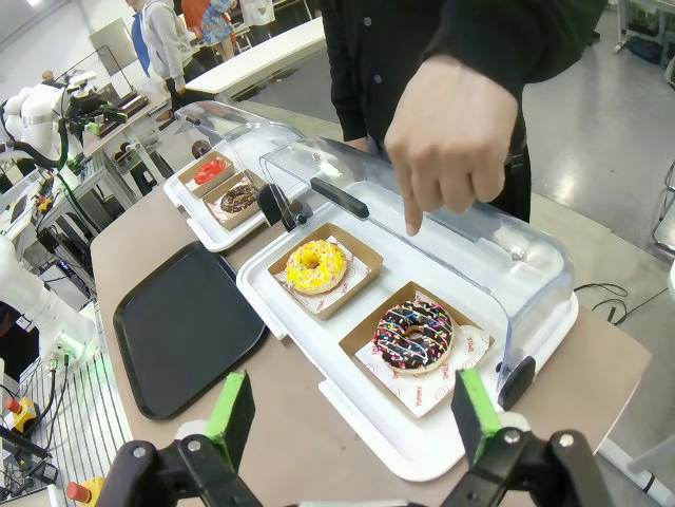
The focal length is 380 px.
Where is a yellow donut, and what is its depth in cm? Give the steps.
Position in the image: (317, 266)
Edge pixels: (295, 289), (337, 246)
Apparent size = √((337 - 295)² + (289 - 246)²) = 60 px
Actual size ≈ 8.6 cm
Depth = focal length × actual size / apparent size = 380 × 8.6 / 60 = 54.5 cm
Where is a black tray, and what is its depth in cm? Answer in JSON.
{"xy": [186, 324], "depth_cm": 65.8}
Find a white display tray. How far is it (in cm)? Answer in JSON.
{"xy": [423, 448], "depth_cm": 36.2}
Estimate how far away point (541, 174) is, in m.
1.510
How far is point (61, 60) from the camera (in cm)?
352.1
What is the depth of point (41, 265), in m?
2.112
